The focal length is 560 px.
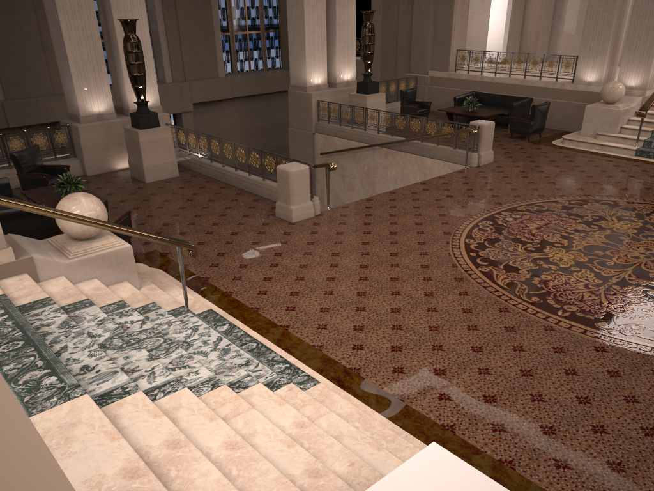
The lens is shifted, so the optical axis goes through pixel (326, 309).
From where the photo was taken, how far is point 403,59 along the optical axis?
701 inches

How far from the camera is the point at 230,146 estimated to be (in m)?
21.5

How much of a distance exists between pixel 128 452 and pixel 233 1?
20757mm

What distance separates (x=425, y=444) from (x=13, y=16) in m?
17.0

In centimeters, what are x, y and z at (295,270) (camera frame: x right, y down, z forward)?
(-40, -51, 720)

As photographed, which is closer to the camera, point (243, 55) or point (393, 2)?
point (393, 2)

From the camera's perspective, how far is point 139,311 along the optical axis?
5362mm

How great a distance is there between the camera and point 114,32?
1106cm

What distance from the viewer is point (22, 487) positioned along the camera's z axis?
2.73 metres

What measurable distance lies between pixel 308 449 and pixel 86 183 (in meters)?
9.16

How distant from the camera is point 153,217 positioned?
9.06 metres

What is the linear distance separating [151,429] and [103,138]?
9631 millimetres

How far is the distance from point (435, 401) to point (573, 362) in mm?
1487

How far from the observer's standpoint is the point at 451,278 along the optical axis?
6.90 meters

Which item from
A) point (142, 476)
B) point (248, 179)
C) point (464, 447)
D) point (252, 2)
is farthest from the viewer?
point (252, 2)

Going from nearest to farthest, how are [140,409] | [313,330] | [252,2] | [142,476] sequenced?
[142,476], [140,409], [313,330], [252,2]

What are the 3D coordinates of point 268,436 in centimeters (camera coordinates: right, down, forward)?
(-37, 81, 359)

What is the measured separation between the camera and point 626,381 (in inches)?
197

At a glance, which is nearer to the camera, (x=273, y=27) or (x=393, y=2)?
(x=393, y=2)

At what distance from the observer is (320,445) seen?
3.70 meters

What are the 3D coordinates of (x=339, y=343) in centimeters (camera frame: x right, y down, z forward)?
(12, 34, 564)

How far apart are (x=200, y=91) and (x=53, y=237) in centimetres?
1496

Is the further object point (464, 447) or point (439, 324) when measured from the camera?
point (439, 324)
